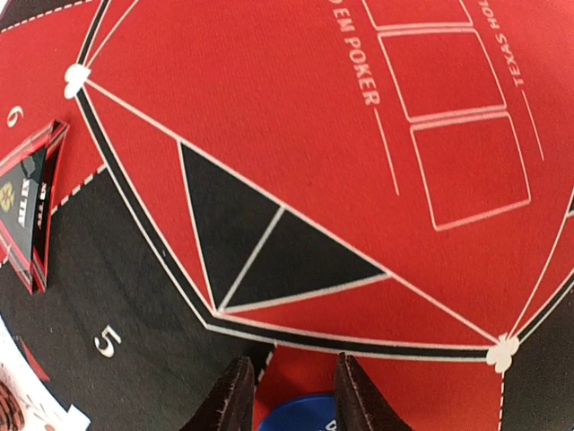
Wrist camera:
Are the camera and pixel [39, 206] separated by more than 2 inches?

yep

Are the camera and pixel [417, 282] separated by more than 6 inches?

nope

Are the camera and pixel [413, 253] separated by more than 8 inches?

nope

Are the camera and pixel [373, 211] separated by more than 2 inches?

yep

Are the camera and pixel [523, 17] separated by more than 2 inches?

yep

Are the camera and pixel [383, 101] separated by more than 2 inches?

yep

